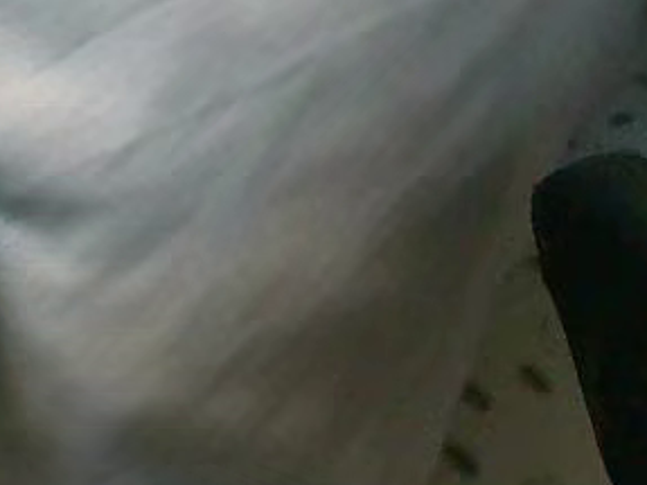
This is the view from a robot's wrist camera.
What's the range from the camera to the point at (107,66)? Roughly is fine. 9 centimetres
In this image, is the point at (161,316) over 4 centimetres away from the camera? Yes
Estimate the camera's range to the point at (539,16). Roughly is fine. 10 centimetres
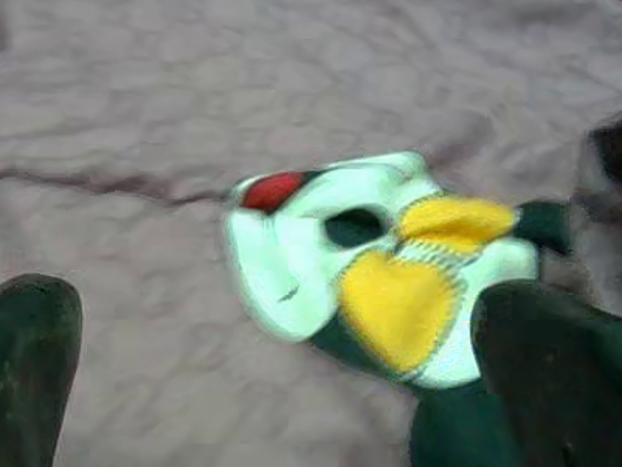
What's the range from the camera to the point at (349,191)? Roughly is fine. 20 centimetres
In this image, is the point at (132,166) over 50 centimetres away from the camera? No
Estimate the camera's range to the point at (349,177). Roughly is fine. 20 centimetres
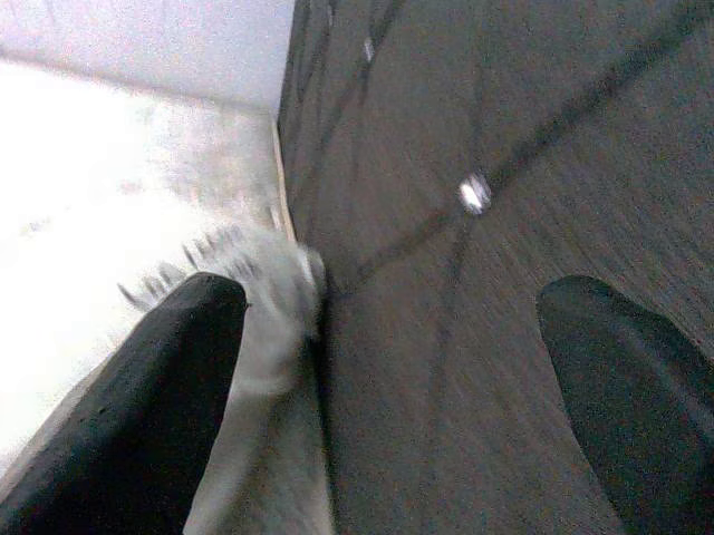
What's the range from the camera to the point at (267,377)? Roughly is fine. 38 centimetres
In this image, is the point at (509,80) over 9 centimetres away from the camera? Yes
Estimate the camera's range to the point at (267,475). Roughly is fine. 42 centimetres
